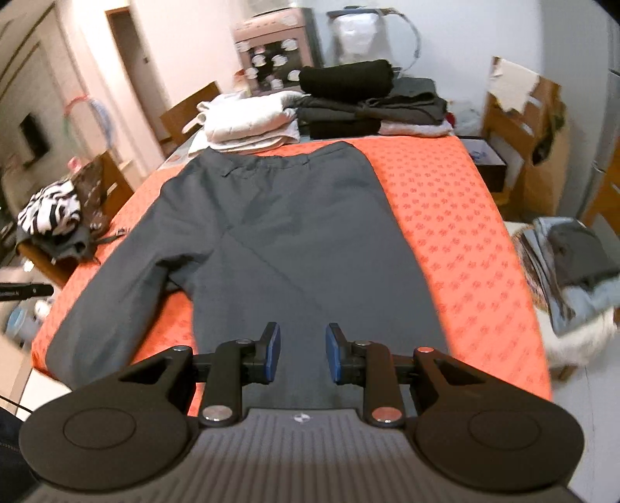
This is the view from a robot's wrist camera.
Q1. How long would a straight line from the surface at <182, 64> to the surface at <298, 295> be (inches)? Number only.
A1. 56.0

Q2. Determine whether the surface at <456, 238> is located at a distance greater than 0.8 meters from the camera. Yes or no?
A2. no

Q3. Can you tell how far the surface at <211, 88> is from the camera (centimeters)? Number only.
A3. 107.8

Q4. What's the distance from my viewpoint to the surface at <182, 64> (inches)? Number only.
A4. 43.4

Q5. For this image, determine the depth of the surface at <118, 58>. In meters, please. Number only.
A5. 2.019

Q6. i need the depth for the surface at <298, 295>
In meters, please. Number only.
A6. 0.309

